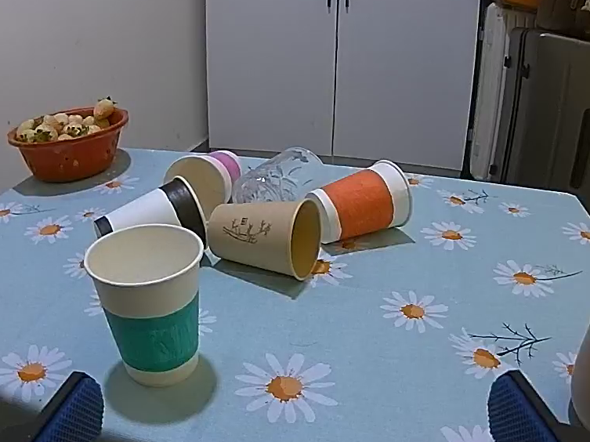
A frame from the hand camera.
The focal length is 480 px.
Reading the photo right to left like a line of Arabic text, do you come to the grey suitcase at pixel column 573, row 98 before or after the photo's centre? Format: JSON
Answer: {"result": "before"}
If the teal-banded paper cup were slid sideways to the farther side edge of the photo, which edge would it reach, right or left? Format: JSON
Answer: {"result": "right"}
